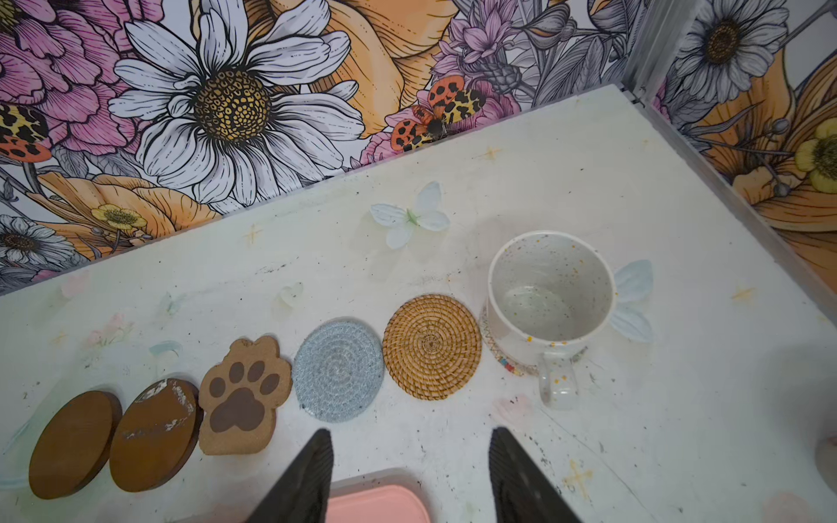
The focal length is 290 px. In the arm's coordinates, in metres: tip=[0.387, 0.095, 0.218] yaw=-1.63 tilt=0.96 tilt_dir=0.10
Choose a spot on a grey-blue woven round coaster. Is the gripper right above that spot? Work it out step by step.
Grey-blue woven round coaster: at (338, 362)
Spot straight below the gripper: (460, 439)
Error right in the picture ≈ -0.129 m
Error up in the picture ≈ 0.069 m
Picture right, in the arm's axes = (cos(yaw), sin(yaw)) = (cos(-1.63), sin(-1.63)) = (-0.059, -0.998)
Picture up, in the arm's axes = (-sin(yaw), cos(yaw)) = (0.998, -0.059)
Move = error right * picture right + error up * picture up = -0.129 * (-0.059, -0.998) + 0.069 * (0.998, -0.059) = (0.076, 0.125) m
Target = tip + move = (0.387, 0.095) + (0.076, 0.125) = (0.463, 0.220) m
Length of the move = sqrt(0.076^2 + 0.125^2) = 0.146 m
Lined up (within 0.02 m)? 0.146 >= 0.02, so no
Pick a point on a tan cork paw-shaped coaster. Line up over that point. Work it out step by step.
Tan cork paw-shaped coaster: at (245, 385)
Spot straight below the gripper: (460, 439)
Error right in the picture ≈ -0.240 m
Error up in the picture ≈ 0.048 m
Picture right, in the arm's axes = (cos(yaw), sin(yaw)) = (cos(-1.63), sin(-1.63)) = (-0.059, -0.998)
Picture up, in the arm's axes = (-sin(yaw), cos(yaw)) = (0.998, -0.059)
Move = error right * picture right + error up * picture up = -0.240 * (-0.059, -0.998) + 0.048 * (0.998, -0.059) = (0.062, 0.237) m
Target = tip + move = (0.387, 0.095) + (0.062, 0.237) = (0.449, 0.332) m
Length of the move = sqrt(0.062^2 + 0.237^2) = 0.245 m
Lined up already (within 0.02 m)? 0.245 >= 0.02, so no
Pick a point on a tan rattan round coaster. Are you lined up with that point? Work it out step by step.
Tan rattan round coaster: at (431, 336)
Spot straight below the gripper: (460, 439)
Error right in the picture ≈ -0.024 m
Error up in the picture ≈ 0.092 m
Picture right, in the arm's axes = (cos(yaw), sin(yaw)) = (cos(-1.63), sin(-1.63)) = (-0.059, -0.998)
Picture up, in the arm's axes = (-sin(yaw), cos(yaw)) = (0.998, -0.059)
Move = error right * picture right + error up * picture up = -0.024 * (-0.059, -0.998) + 0.092 * (0.998, -0.059) = (0.093, 0.019) m
Target = tip + move = (0.387, 0.095) + (0.093, 0.019) = (0.480, 0.114) m
Length of the move = sqrt(0.093^2 + 0.019^2) = 0.095 m
Lined up (within 0.02 m)? 0.095 >= 0.02, so no
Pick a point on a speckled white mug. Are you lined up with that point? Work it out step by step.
Speckled white mug: at (550, 276)
Spot straight below the gripper: (460, 439)
Error right in the picture ≈ 0.098 m
Error up in the picture ≈ 0.131 m
Picture right, in the arm's axes = (cos(yaw), sin(yaw)) = (cos(-1.63), sin(-1.63)) = (-0.059, -0.998)
Picture up, in the arm's axes = (-sin(yaw), cos(yaw)) = (0.998, -0.059)
Move = error right * picture right + error up * picture up = 0.098 * (-0.059, -0.998) + 0.131 * (0.998, -0.059) = (0.125, -0.106) m
Target = tip + move = (0.387, 0.095) + (0.125, -0.106) = (0.512, -0.011) m
Length of the move = sqrt(0.125^2 + (-0.106)^2) = 0.164 m
Lined up (within 0.02 m)? 0.164 >= 0.02, so no
